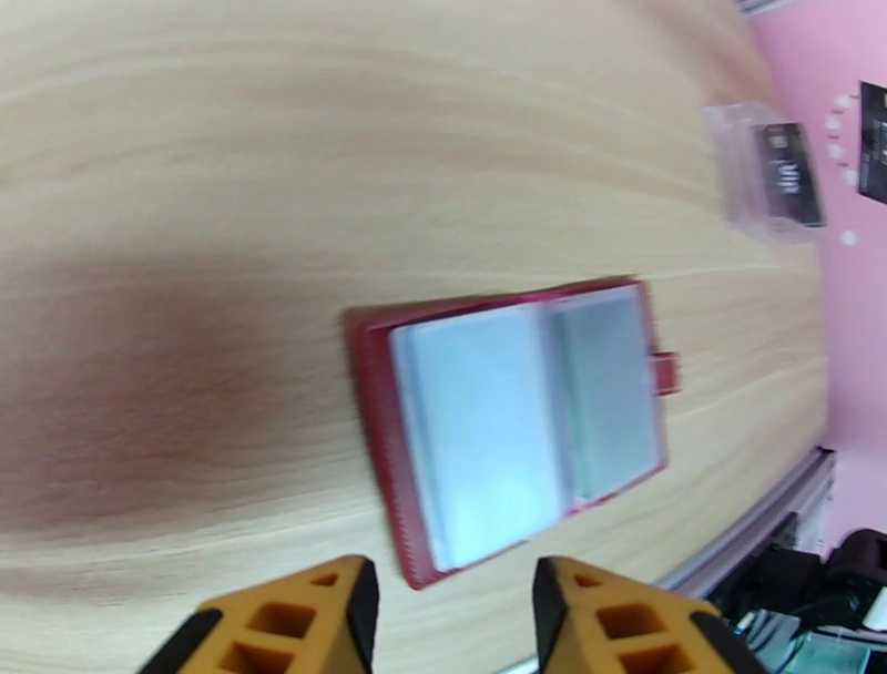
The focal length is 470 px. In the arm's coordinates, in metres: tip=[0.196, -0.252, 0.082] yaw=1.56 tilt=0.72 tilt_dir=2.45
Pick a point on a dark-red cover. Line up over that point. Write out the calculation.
Dark-red cover: pixel (367, 328)
Going straight down, the gripper lands at: (346, 493)
Offset right in the image: about 0.005 m
Offset up in the image: about 0.058 m
Image right, in the arm's axes = (cos(yaw), sin(yaw)) = (cos(1.56), sin(1.56)) = (0.011, 1.000)
Image up, in the arm's axes = (-sin(yaw), cos(yaw)) = (-1.000, 0.011)
Move = offset right * image right + offset up * image up = 0.005 * (0.011, 1.000) + 0.058 * (-1.000, 0.011) = (-0.058, 0.006) m
Target = tip + move = (0.196, -0.252) + (-0.058, 0.006) = (0.138, -0.246) m
Length of the move = sqrt((-0.058)^2 + 0.006^2) = 0.058 m
Lined up before moving (within 0.02 m)? 0.058 >= 0.02, so no
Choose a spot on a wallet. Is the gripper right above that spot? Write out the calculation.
Wallet: pixel (512, 412)
Going straight down, the gripper lands at: (346, 493)
Offset right in the image: about 0.064 m
Offset up in the image: about 0.029 m
Image right, in the arm's axes = (cos(yaw), sin(yaw)) = (cos(1.56), sin(1.56)) = (0.011, 1.000)
Image up, in the arm's axes = (-sin(yaw), cos(yaw)) = (-1.000, 0.011)
Move = offset right * image right + offset up * image up = 0.064 * (0.011, 1.000) + 0.029 * (-1.000, 0.011) = (-0.028, 0.064) m
Target = tip + move = (0.196, -0.252) + (-0.028, 0.064) = (0.168, -0.188) m
Length of the move = sqrt((-0.028)^2 + 0.064^2) = 0.070 m
Lined up (within 0.02 m)? 0.070 >= 0.02, so no
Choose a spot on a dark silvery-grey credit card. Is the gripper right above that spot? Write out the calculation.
Dark silvery-grey credit card: pixel (789, 181)
Going straight down, the gripper lands at: (346, 493)
Offset right in the image: about 0.332 m
Offset up in the image: about 0.199 m
Image right, in the arm's axes = (cos(yaw), sin(yaw)) = (cos(1.56), sin(1.56)) = (0.011, 1.000)
Image up, in the arm's axes = (-sin(yaw), cos(yaw)) = (-1.000, 0.011)
Move = offset right * image right + offset up * image up = 0.332 * (0.011, 1.000) + 0.199 * (-1.000, 0.011) = (-0.195, 0.334) m
Target = tip + move = (0.196, -0.252) + (-0.195, 0.334) = (0.001, 0.082) m
Length of the move = sqrt((-0.195)^2 + 0.334^2) = 0.387 m
Lined up (within 0.02 m)? 0.387 >= 0.02, so no
